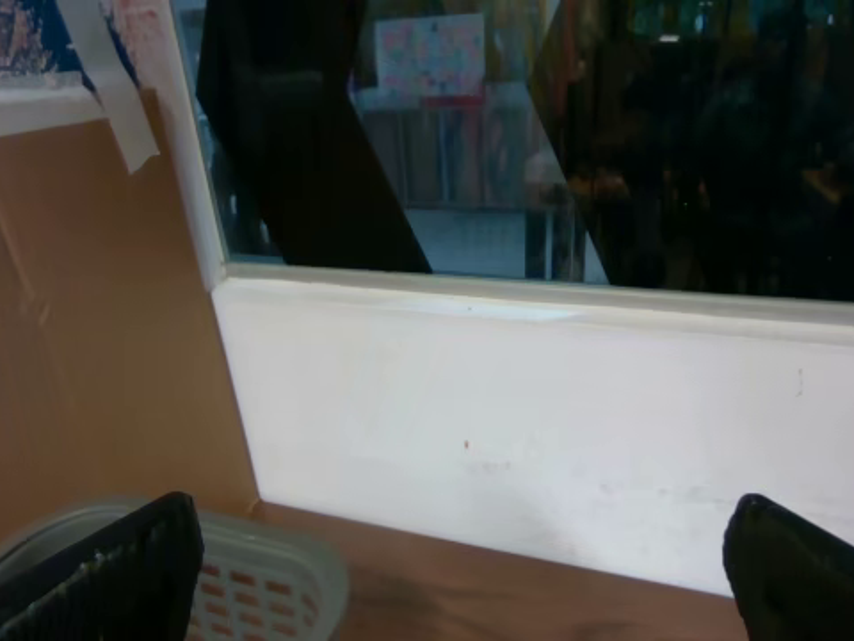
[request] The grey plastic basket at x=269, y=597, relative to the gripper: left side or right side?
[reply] Left.
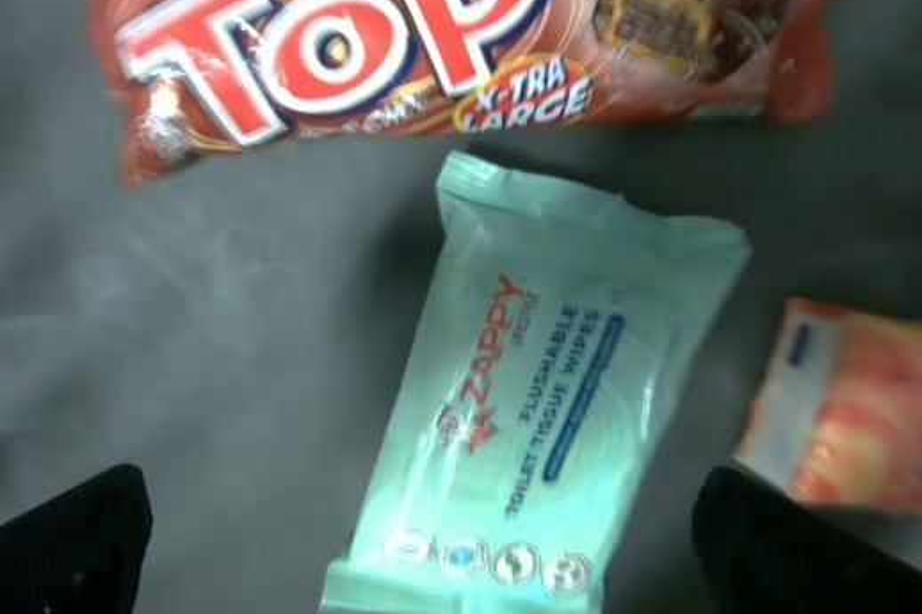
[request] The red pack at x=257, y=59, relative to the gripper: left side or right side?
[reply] Left.
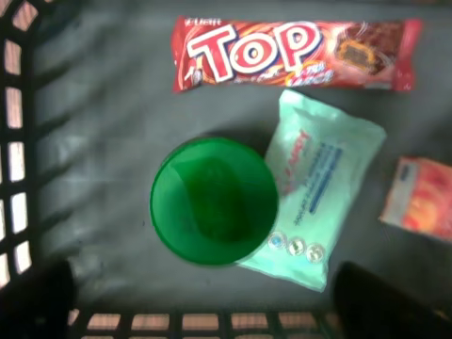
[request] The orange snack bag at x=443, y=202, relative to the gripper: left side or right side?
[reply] Right.
